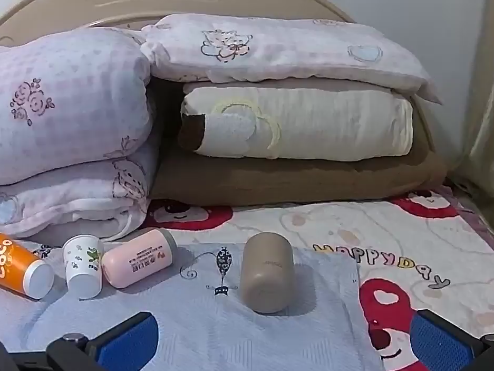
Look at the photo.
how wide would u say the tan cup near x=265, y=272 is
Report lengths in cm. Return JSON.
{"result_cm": 7.6}
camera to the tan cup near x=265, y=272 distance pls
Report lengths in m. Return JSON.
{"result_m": 0.516}
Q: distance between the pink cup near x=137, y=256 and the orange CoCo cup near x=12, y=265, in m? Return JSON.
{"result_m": 0.202}
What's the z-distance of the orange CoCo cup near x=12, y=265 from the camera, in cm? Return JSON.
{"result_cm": 48.6}
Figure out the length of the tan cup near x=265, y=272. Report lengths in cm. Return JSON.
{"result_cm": 12.2}
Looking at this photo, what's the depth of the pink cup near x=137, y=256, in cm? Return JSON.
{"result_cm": 55.1}
